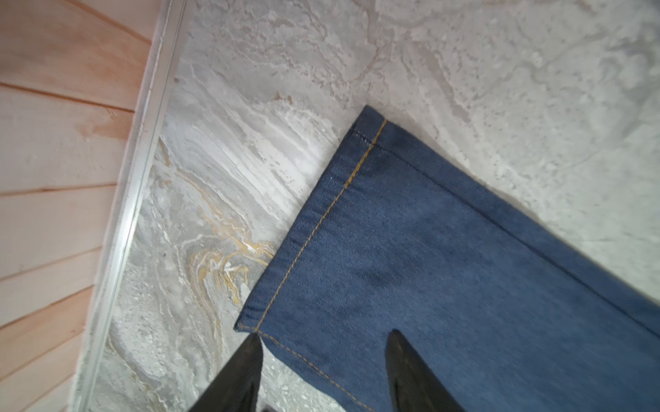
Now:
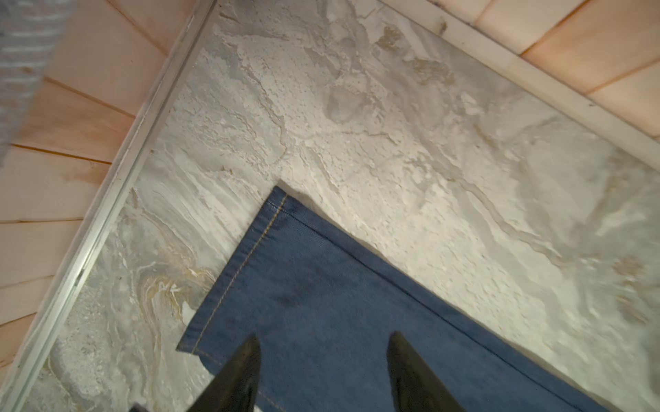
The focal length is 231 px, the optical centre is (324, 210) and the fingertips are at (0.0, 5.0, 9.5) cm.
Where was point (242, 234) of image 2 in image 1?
[310, 193]
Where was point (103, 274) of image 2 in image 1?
[145, 250]
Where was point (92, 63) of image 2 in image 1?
out of view
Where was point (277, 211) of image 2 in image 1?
[369, 148]
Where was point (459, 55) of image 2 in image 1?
out of view
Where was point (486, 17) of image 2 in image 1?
out of view
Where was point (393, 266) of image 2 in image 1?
[557, 237]
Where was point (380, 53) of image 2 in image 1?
out of view
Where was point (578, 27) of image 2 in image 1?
out of view
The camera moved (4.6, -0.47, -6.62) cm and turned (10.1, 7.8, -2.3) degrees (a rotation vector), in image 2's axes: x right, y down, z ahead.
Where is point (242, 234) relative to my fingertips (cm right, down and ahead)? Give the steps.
Match in image 1: (310, 193)
Lens distortion: small
With the camera's turn undone = (310, 193) rotated by (-10.1, -7.8, 2.3) degrees = (278, 233)
Disparity in x = 278 - 242 = 36 px
Pixels from centre = 278 - 324 = -46 px
Depth = (focal length * move right - pixels from centre * move ahead) / disparity = (231 * 4.6 - (-46) * (-6.62)) / 36 = (1062.6 - 304.52) / 36 = 758.08 / 36 = 21.1 cm
Right of the camera: about -7.4 cm
Down from the camera: about 2.0 cm
From the fingertips = (right, down, depth) - fingertips = (-7.4, 2.0, 21.1) - (0.0, 5.0, 9.5) = (-7.4, -3.0, 11.6) cm
Between the fingers? no
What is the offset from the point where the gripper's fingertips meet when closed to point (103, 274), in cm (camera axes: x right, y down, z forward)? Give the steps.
Match in image 1: (145, 250)
Lens distortion: small
With the camera's turn undone = (145, 250) rotated by (-10.1, -7.8, 2.3) degrees = (74, 293)
Disparity in x = 74 - 103 = -29 px
Pixels from centre = 74 - 324 = -250 px
Depth = (focal length * move right - pixels from centre * move ahead) / disparity = (231 * 4.6 - (-250) * (-6.62)) / (-29) = (1062.6 - 1655) / (-29) = -592.4 / (-29) = 20.4 cm
Right of the camera: about -19.5 cm
Down from the camera: about 5.2 cm
From the fingertips = (right, down, depth) - fingertips = (-19.5, 5.2, 20.4) - (0.0, 5.0, 9.5) = (-19.5, 0.2, 10.9) cm
Between the fingers? no
